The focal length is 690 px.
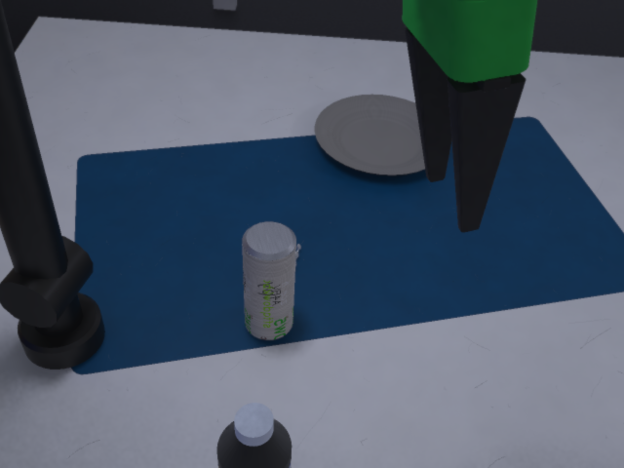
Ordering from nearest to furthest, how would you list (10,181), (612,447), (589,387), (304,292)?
(10,181), (612,447), (589,387), (304,292)

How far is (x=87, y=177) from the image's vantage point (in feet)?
3.070

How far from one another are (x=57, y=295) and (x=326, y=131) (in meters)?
0.489

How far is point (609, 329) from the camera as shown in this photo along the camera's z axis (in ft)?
2.589

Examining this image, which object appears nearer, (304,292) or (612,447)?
(612,447)

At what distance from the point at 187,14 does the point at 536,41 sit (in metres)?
1.353

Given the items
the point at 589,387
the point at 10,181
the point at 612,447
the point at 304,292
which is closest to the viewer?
the point at 10,181

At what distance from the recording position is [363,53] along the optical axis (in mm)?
1209

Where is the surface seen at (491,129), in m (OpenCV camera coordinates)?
(0.101, -0.059, 0.387)

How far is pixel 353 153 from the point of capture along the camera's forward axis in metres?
0.996

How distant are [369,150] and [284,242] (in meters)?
0.367

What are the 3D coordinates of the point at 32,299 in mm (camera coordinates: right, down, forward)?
(-256, 60, 648)

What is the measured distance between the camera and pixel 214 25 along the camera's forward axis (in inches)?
103.26

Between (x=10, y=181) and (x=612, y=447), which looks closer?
(x=10, y=181)

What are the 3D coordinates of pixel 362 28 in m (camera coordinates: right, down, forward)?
(0.194, -0.791, 2.669)

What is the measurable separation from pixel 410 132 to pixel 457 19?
0.706 meters

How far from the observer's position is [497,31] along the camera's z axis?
34.3cm

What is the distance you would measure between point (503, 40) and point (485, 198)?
111mm

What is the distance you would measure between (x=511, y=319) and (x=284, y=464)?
1.180 feet

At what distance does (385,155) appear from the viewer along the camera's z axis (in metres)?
0.996

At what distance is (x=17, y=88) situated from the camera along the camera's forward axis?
1.718 feet

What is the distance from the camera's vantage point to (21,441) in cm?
66.2

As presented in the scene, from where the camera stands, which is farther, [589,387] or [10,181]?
[589,387]
